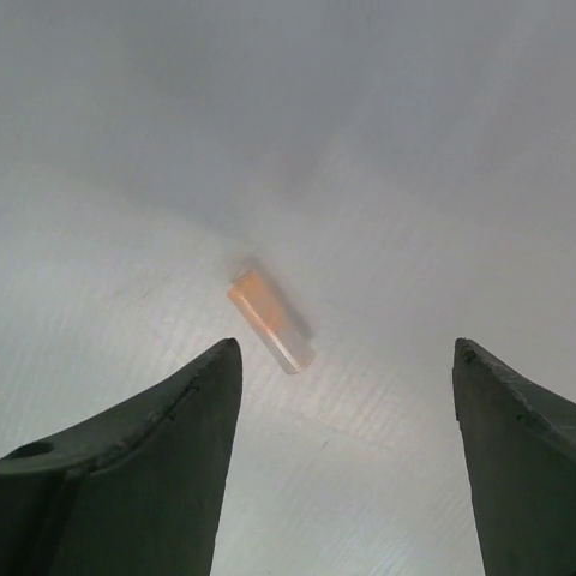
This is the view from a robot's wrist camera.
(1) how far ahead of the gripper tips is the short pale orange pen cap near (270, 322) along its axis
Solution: The short pale orange pen cap near (270, 322): 33 millimeters.
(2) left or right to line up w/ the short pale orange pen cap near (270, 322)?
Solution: I'd say left.
